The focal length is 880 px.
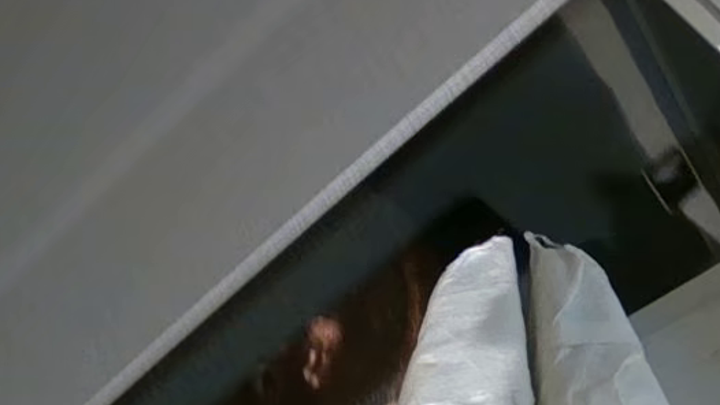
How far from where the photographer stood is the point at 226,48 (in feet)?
0.497

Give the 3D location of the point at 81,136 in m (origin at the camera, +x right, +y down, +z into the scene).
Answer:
(-0.050, -0.011, 0.167)

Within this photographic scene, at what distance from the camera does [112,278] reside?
15.0cm

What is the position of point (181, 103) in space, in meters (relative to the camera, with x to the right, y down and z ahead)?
(-0.029, -0.016, 0.153)

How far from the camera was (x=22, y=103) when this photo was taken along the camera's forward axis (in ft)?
0.595

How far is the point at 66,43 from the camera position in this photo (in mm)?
179

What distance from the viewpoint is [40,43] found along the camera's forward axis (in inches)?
7.24

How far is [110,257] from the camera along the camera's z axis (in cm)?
15.2

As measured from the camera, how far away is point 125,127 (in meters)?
0.160

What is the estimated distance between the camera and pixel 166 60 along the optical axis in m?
0.159

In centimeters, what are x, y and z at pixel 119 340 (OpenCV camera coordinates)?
(-3.9, 2.3, 14.5)

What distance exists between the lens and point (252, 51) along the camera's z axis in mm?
148
